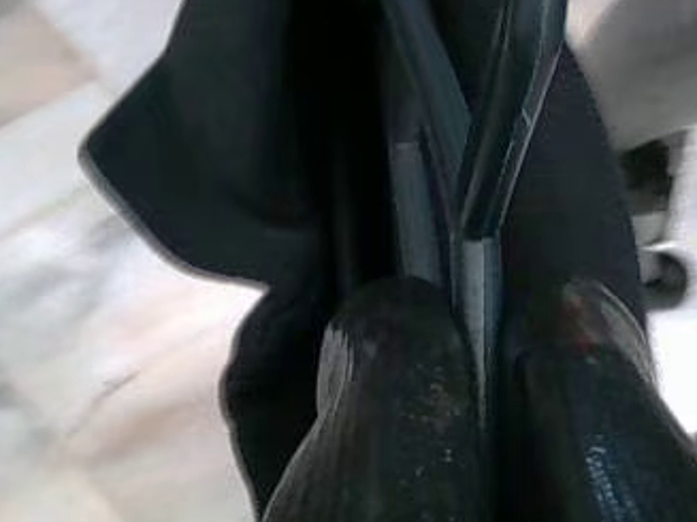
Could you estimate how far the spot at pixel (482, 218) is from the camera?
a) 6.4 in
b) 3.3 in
b
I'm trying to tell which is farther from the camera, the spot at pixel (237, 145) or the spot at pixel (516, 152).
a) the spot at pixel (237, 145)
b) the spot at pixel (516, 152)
a
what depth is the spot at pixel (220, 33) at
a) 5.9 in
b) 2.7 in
a
